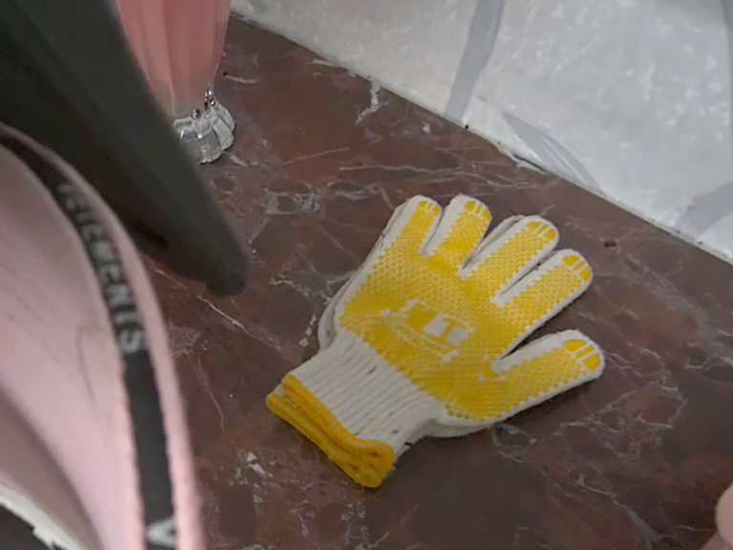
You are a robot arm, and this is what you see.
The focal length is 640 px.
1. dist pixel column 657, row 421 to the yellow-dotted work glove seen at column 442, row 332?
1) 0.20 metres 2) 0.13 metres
2
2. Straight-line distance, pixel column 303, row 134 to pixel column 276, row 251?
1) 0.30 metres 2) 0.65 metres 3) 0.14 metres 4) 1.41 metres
3
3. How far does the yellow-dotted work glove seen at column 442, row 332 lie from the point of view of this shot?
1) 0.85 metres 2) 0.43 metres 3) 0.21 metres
2
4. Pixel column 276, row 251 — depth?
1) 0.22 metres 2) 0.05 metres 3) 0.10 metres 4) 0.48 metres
4
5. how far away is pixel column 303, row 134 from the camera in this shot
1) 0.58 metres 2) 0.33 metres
1
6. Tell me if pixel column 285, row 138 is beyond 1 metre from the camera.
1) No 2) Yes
1
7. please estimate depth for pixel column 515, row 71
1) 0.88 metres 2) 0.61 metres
2
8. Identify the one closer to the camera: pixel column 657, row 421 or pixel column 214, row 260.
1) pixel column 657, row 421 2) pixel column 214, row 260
2
